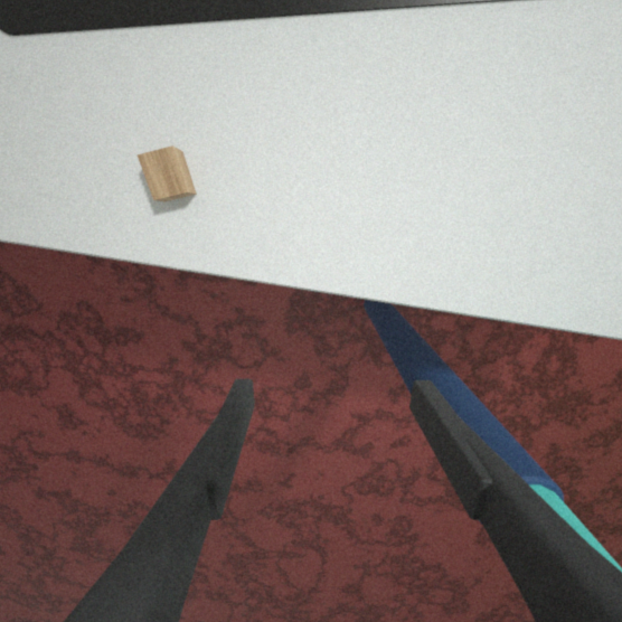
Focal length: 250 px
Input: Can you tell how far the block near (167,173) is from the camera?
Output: 7.2 inches
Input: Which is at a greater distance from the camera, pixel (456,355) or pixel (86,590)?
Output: pixel (86,590)
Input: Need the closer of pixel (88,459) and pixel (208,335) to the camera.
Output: pixel (208,335)
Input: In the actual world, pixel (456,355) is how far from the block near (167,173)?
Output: 44.8 inches
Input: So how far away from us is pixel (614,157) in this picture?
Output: 7.2 inches
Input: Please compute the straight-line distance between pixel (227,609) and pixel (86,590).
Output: 36.4 inches
